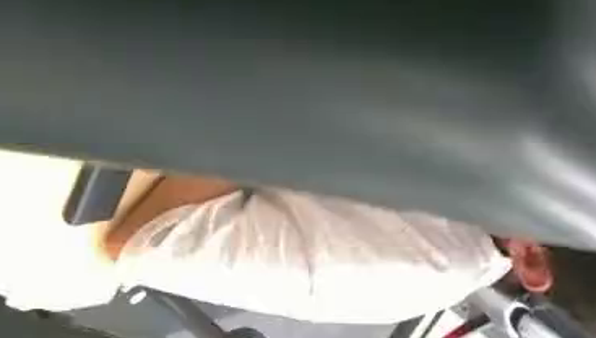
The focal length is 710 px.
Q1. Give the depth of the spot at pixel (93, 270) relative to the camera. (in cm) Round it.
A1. About 73 centimeters.

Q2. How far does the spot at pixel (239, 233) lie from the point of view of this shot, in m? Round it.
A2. About 0.67 meters.

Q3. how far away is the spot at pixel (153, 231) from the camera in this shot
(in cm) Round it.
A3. About 67 centimeters.

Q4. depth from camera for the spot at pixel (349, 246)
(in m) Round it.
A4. About 0.67 meters.

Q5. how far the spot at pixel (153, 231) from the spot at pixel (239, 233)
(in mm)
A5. About 81 millimeters.

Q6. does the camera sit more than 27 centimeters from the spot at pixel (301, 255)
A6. Yes.

